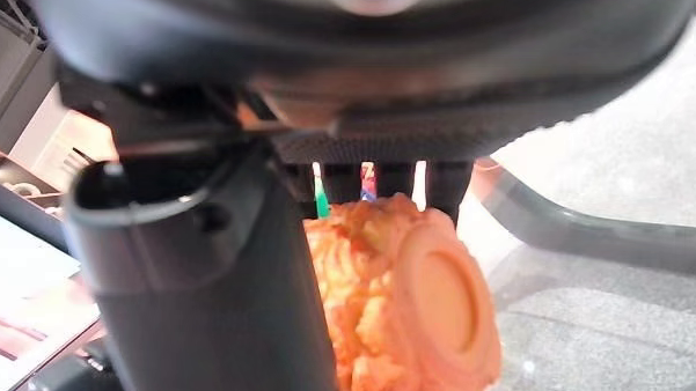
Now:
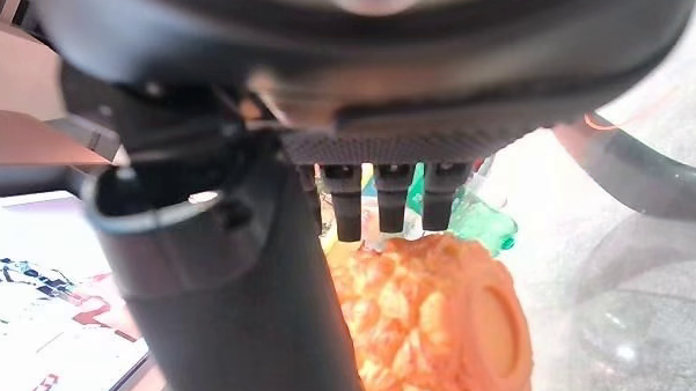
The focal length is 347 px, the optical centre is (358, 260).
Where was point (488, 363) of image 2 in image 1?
moved
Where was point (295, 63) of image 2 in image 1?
on the gripper
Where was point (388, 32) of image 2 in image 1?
on the gripper
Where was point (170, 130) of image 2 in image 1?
on the gripper
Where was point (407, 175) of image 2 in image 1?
on the gripper
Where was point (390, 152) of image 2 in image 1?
on the gripper
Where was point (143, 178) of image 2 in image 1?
on the gripper
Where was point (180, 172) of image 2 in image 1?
on the gripper
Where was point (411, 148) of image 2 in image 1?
on the gripper
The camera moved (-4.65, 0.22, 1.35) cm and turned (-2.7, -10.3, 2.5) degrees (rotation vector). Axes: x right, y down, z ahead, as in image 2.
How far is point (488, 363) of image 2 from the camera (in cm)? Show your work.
In image 1: it moved, so can't triangulate
Depth ≈ 9.3 cm
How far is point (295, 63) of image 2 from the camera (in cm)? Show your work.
In image 1: it moves with the camera, so can't triangulate
Depth ≈ 4.4 cm
